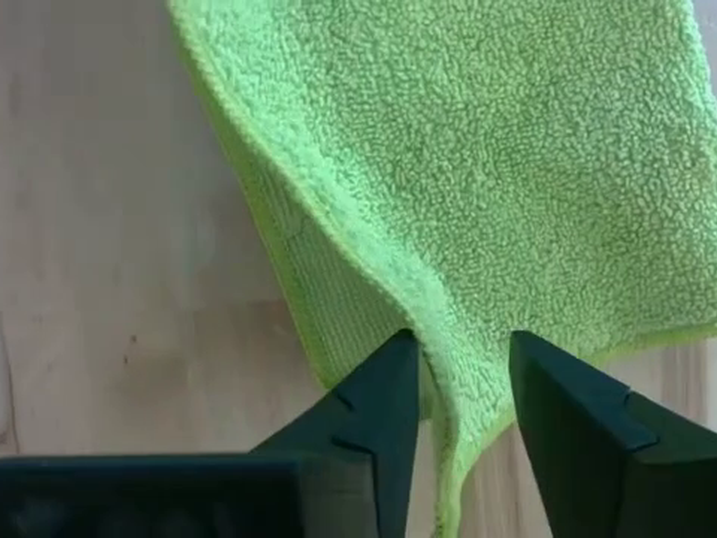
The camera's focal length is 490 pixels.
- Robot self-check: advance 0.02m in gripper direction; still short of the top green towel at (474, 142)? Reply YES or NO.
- YES
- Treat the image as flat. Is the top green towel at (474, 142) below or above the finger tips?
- above
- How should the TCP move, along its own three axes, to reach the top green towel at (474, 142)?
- right: 0.002m, up: 0.040m, forward: 0.049m
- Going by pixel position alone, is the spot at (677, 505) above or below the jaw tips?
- below
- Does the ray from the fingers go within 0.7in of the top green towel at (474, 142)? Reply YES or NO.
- NO
